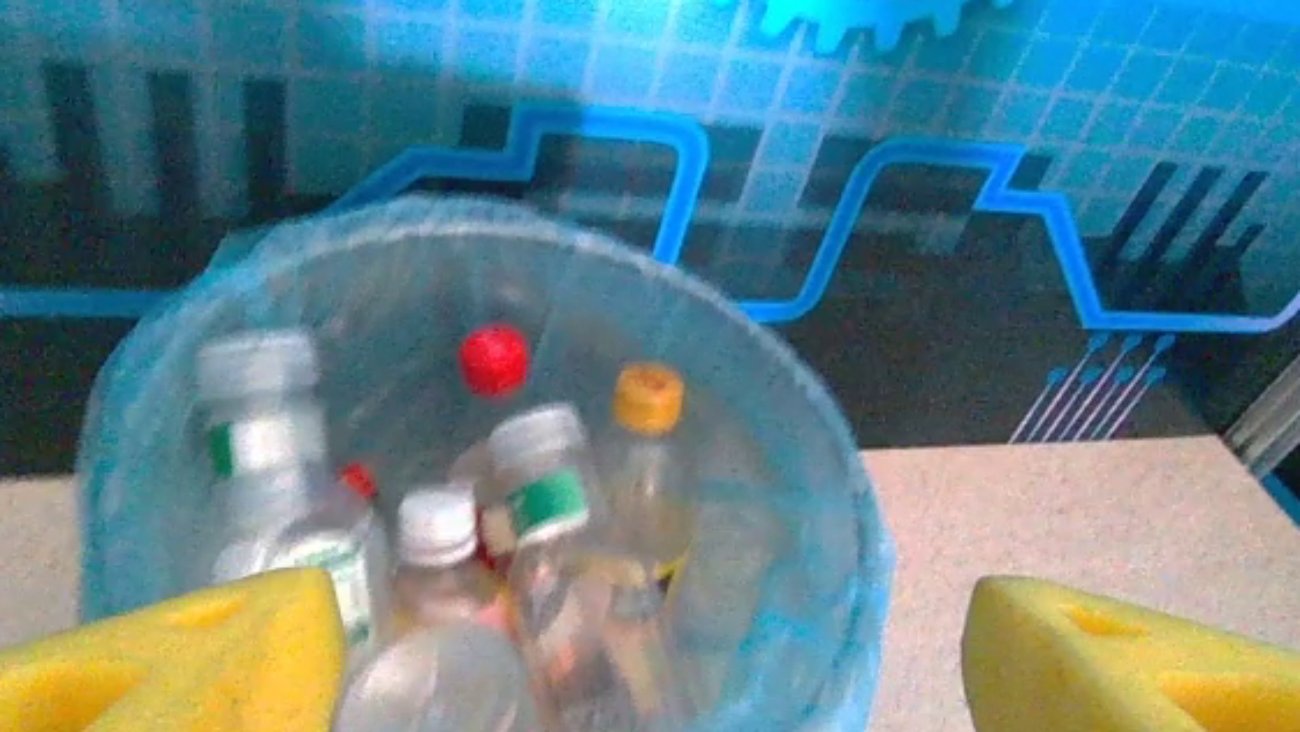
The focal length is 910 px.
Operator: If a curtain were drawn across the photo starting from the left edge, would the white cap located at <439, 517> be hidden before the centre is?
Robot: yes
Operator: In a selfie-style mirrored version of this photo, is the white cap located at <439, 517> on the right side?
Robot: yes
